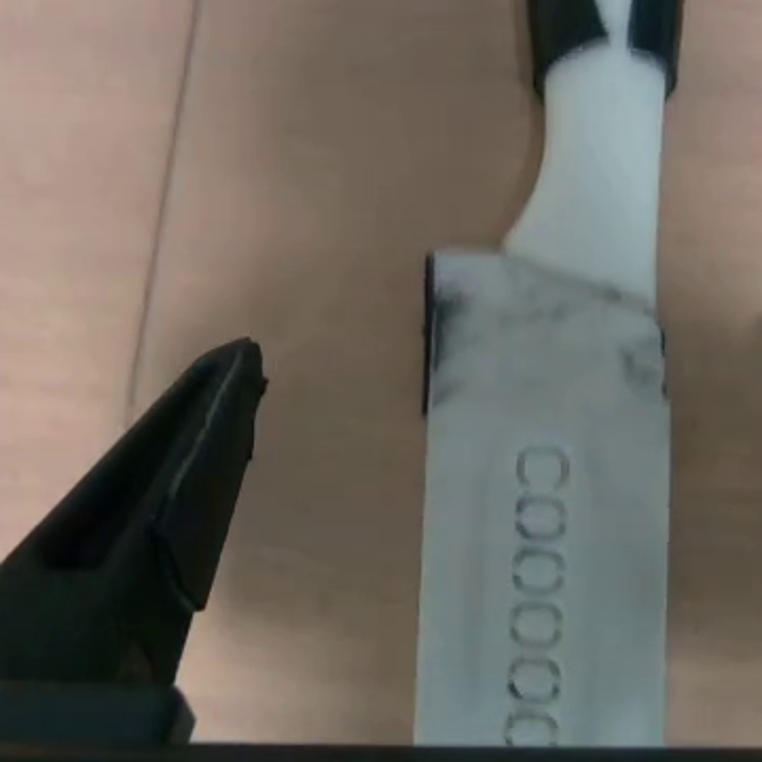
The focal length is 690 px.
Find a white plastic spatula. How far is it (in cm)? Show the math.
Position in the image: (545, 595)
Edges: (428, 369), (663, 375)
Size in pixels = sqrt((663 - 428)**2 + (375 - 369)**2) = 235 px
True size ~ 4.6 cm
Distance = focal length * true size / size in pixels = 690 * 4.6 / 235 = 13.5 cm
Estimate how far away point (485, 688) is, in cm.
12.8
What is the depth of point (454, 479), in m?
0.13
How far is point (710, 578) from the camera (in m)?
0.16
